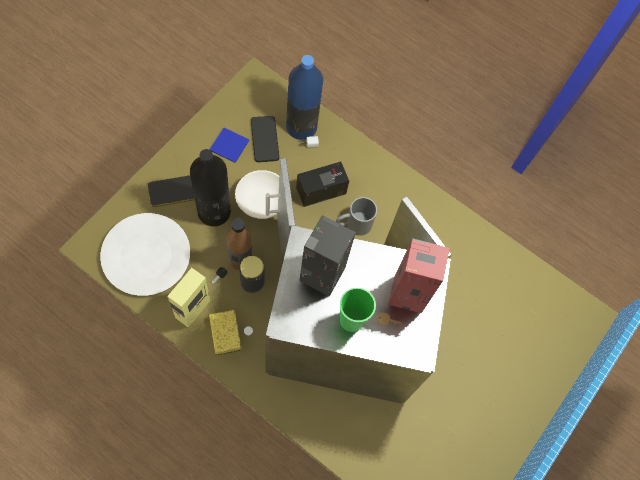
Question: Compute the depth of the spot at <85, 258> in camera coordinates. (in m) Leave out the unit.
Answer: 1.95

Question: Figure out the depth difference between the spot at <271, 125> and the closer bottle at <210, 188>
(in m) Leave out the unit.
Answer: 0.33

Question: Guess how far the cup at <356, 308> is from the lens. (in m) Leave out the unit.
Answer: 1.56

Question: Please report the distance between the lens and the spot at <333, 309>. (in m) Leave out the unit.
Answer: 1.57

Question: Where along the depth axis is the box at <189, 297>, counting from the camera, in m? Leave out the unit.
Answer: 1.75

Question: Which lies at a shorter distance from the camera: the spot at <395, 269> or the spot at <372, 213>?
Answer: spot at <395, 269>

